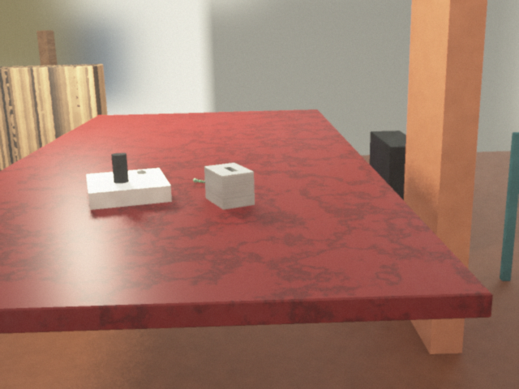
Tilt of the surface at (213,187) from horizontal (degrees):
90
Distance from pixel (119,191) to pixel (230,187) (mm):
193
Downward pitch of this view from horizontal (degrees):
15
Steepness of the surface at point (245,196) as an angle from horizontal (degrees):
90
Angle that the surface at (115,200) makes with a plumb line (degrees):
0
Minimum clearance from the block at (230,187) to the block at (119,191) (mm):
61
